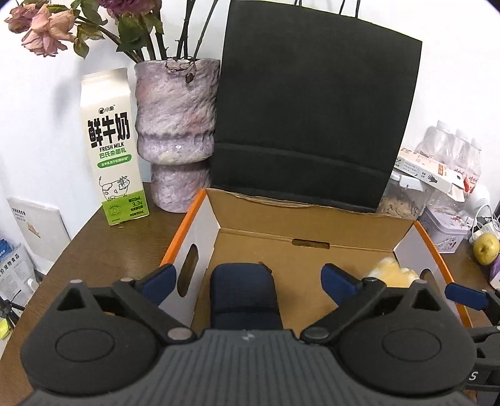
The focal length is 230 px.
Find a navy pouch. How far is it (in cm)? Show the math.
Position in the image: (244, 290)
Edge pixels: (209, 296), (277, 296)
Apparent size = 277 - 209 = 68 px
Physical size ~ 7.0 cm
Distance from the camera = focal length * physical size / apparent size = 230 * 7.0 / 68 = 23.7 cm
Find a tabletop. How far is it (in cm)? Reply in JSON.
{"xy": [103, 246], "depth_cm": 29.1}
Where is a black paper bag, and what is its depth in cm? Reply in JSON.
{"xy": [316, 118], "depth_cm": 26.8}
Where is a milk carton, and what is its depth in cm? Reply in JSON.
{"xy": [114, 150], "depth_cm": 27.3}
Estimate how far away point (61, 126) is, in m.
0.411
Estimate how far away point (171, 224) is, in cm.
34.8
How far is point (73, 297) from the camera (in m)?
0.070
